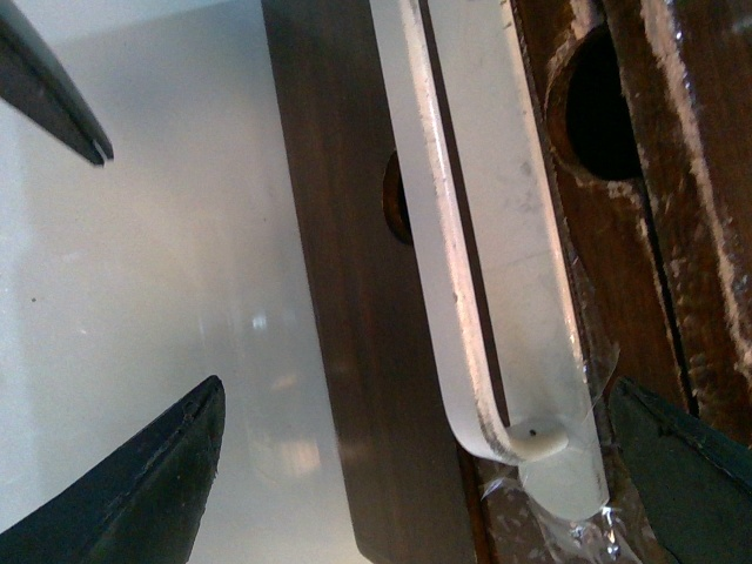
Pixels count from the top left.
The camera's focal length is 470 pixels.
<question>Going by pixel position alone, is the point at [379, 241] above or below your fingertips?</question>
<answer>above</answer>
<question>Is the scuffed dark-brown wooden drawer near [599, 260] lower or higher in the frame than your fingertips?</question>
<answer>higher</answer>
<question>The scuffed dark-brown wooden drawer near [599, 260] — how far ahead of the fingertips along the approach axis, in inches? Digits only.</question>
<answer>1.2</answer>
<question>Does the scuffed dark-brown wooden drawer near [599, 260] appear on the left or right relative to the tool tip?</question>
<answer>right</answer>
